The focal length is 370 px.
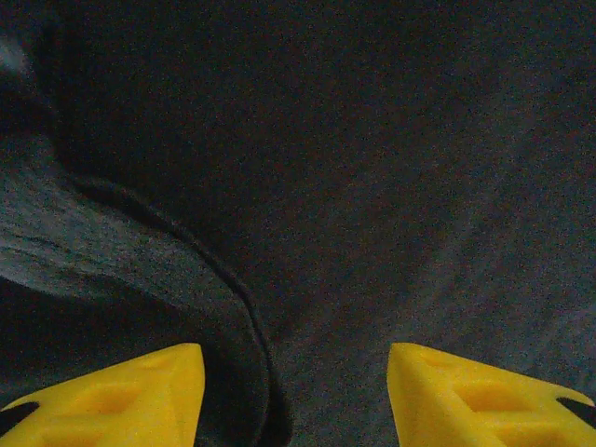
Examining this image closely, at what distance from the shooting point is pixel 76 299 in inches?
3.78

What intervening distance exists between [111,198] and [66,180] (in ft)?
0.03

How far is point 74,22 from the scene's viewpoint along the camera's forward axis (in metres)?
0.07

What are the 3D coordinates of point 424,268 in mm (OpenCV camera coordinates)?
(47, 16, 132)

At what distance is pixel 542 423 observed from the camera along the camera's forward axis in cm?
5.7

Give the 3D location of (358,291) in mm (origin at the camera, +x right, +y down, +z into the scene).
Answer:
(22, 23, 125)

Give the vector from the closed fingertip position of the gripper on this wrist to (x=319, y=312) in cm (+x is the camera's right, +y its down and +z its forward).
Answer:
(0.8, -0.6, 3.1)

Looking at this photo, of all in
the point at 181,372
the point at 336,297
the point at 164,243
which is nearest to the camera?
the point at 181,372

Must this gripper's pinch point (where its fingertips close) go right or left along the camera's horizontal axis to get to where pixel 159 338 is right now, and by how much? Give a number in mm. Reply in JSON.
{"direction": "left", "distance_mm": 40}

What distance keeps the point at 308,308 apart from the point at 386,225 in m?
0.04

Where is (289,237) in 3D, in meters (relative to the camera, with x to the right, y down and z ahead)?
(-0.001, 0.004, 0.108)

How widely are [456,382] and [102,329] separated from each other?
91 mm

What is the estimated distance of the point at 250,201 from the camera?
0.326 ft

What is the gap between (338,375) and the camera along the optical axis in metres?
0.14

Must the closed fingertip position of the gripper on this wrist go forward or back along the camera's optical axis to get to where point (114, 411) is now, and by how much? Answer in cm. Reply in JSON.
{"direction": "back", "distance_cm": 2.1}

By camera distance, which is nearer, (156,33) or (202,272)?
(156,33)

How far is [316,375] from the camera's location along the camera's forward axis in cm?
13.6

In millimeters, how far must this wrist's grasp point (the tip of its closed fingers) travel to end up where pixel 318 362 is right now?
45

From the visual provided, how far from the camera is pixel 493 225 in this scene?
5.26 inches

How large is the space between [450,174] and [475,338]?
0.08 m

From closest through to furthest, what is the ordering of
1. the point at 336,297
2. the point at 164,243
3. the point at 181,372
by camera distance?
the point at 181,372
the point at 164,243
the point at 336,297

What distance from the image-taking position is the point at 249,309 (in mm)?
114

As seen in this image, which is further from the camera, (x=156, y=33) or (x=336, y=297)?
(x=336, y=297)

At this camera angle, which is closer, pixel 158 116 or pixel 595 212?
pixel 158 116

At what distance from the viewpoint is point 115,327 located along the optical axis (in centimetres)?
10.3

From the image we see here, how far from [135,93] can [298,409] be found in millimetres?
123
